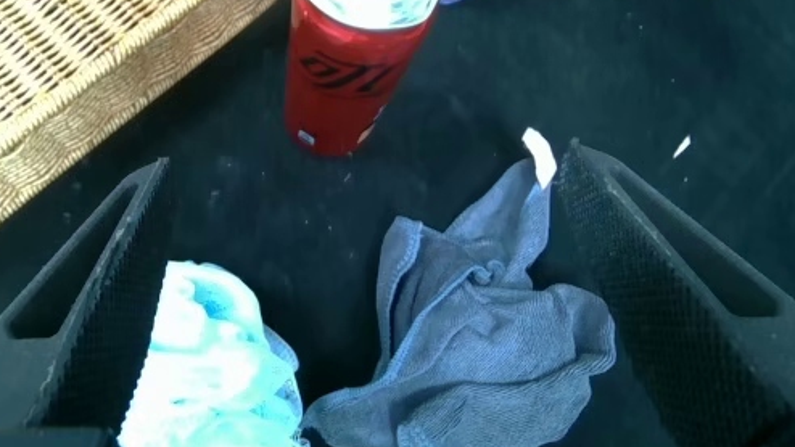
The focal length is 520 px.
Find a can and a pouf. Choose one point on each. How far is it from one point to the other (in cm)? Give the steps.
Can: pixel (354, 36), depth ≈ 19.0 cm
Pouf: pixel (208, 381), depth ≈ 19.6 cm
Offset across the image ≈ 14.0 cm
Depth offset = 19.6 - 19.0 = 0.6 cm
Distance = √(offset across the image² + depth offset²) = √(14.0² + 0.6²) = 14.0 cm
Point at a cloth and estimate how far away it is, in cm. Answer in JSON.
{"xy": [481, 333], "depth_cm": 26.0}
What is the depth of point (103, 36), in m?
0.317
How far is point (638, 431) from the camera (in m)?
0.301
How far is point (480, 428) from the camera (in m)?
0.263
